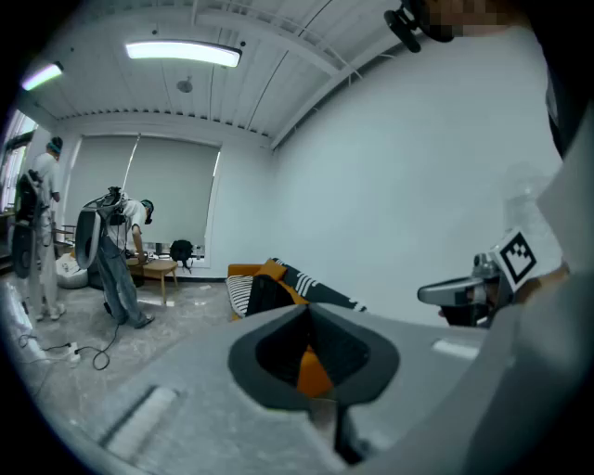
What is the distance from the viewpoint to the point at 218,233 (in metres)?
2.20

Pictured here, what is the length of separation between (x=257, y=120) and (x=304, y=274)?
2505 millimetres

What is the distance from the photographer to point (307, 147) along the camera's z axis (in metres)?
1.61

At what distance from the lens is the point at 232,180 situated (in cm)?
223.1

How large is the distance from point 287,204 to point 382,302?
5.196ft

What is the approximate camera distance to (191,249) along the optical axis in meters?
2.08

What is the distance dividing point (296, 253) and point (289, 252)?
165mm

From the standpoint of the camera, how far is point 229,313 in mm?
1474

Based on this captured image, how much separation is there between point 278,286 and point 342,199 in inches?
32.00

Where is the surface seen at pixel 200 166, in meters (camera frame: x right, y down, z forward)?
(-1.797, -1.256, 2.019)

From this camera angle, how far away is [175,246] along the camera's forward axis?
6.282ft

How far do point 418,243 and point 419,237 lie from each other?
34 millimetres

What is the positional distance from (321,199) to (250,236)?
164.4 centimetres

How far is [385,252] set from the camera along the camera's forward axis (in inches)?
30.09

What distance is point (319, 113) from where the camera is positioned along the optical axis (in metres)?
1.46

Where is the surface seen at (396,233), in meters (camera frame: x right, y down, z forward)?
(0.547, -0.023, 0.719)

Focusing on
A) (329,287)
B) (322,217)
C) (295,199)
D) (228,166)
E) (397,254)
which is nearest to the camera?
(397,254)

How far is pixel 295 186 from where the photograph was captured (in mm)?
1748

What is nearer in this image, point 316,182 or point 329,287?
point 329,287

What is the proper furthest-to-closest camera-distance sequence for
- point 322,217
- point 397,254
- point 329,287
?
1. point 322,217
2. point 329,287
3. point 397,254

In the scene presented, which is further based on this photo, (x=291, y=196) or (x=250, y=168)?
(x=250, y=168)

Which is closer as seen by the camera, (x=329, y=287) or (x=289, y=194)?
(x=329, y=287)

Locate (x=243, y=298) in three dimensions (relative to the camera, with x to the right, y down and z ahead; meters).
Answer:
(-0.556, 0.588, 1.234)
